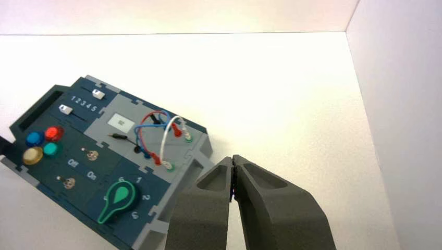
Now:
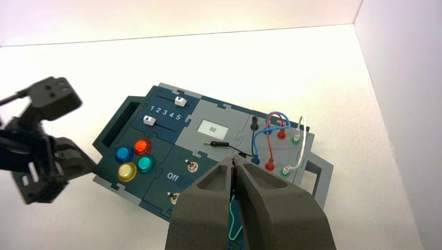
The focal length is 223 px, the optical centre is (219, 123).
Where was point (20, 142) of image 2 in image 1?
moved
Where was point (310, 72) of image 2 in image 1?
[303, 77]
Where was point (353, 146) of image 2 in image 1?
[340, 151]
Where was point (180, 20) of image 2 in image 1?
[176, 16]
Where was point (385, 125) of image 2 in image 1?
[371, 133]
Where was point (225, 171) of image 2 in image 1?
on the gripper
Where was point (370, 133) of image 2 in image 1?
[357, 140]
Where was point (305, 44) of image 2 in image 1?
[298, 49]
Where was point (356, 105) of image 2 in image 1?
[345, 112]
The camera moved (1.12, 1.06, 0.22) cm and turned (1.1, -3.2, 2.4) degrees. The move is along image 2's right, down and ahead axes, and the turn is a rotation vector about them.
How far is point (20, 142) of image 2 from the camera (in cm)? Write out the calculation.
Same point in image 1: it moved, so can't triangulate
Depth by eye: about 27.7 cm
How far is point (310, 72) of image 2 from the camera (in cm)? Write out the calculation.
Same point in image 1: (303, 77)
Lens distortion: small
Without the rotation = (303, 77) rotated by (-1.1, 3.2, -2.4) degrees = (315, 77)
Disparity in x = 315 - 310 = 5 px, too small to triangulate
Depth by eye: about 51.1 cm
